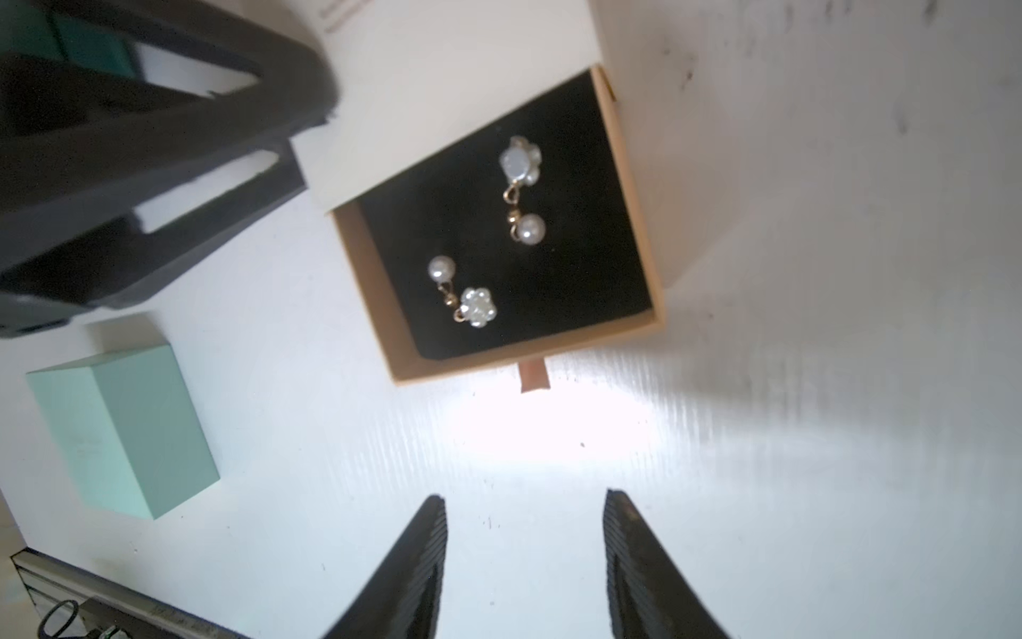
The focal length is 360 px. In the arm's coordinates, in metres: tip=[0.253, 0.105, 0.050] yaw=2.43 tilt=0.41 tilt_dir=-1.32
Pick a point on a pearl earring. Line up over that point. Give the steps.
Pearl earring: pixel (477, 311)
Going straight down, the gripper lands at: (552, 433)
Gap right in the picture ≈ -0.021 m
Gap up in the picture ≈ 0.047 m
Picture right, in the arm's axes = (cos(yaw), sin(yaw)) = (cos(2.43), sin(2.43)) = (-0.757, 0.653)
Picture up, in the arm's axes = (-sin(yaw), cos(yaw)) = (-0.653, -0.757)
Move = gap right × picture right + gap up × picture up = -0.021 × (-0.757, 0.653) + 0.047 × (-0.653, -0.757) = (-0.015, -0.049) m
Target = tip + move = (0.253, 0.105) + (-0.015, -0.049) = (0.238, 0.056) m
Length of the move = √((-0.015)² + (-0.049)²) = 0.051 m
Lined up to begin with (within 0.02 m)? 0.051 ≥ 0.02, so no
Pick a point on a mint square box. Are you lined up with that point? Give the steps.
Mint square box: pixel (115, 402)
Going straight down, the gripper lands at: (552, 433)
Gap right in the picture ≈ -0.252 m
Gap up in the picture ≈ -0.023 m, ignoring height (the point only appears above the landing spot because of the viewpoint)
Picture right, in the arm's axes = (cos(yaw), sin(yaw)) = (cos(2.43), sin(2.43)) = (-0.757, 0.653)
Picture up, in the arm's axes = (-sin(yaw), cos(yaw)) = (-0.653, -0.757)
Move = gap right × picture right + gap up × picture up = -0.252 × (-0.757, 0.653) + (-0.023) × (-0.653, -0.757) = (0.206, -0.147) m
Target = tip + move = (0.253, 0.105) + (0.206, -0.147) = (0.459, -0.042) m
Length of the move = √(0.206² + (-0.147)²) = 0.253 m
Lined up (within 0.02 m)? 0.253 ≥ 0.02, so no
